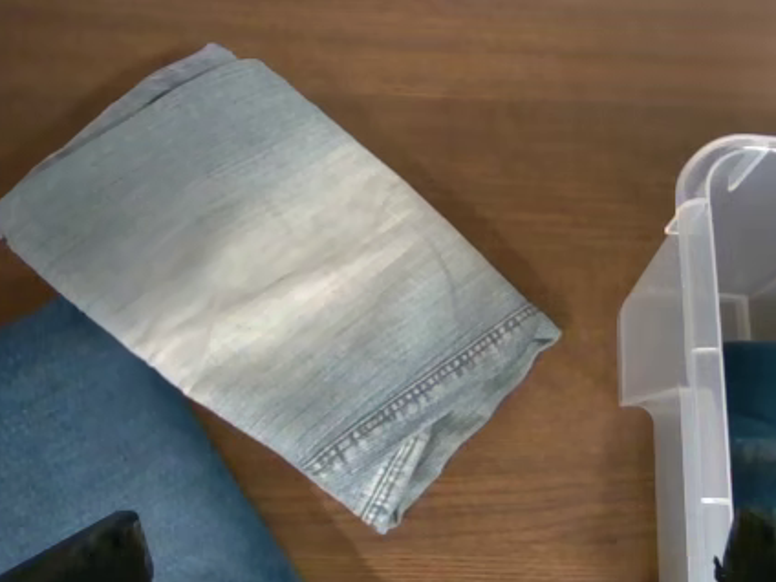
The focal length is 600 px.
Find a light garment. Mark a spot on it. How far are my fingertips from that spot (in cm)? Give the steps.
Where the fingertips would meet: at (437, 542), depth ≈ 9.5 cm
Light garment: at (215, 222), depth ≈ 30.1 cm
Ahead = object depth − fingertip depth = 30.1 − 9.5 = 20.6 cm
Right of the fingertips ≈ -11.5 cm
Down from the fingertips ≈ -8.9 cm
Straight-line distance = √(ahead² + right² + down²) = √(20.6² + (-11.5)² + (-8.9)²) = 25.2 cm
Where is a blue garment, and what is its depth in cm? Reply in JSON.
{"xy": [41, 438], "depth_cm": 26.9}
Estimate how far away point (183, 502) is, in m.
0.27
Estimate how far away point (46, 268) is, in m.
0.28
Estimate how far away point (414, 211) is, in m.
0.34
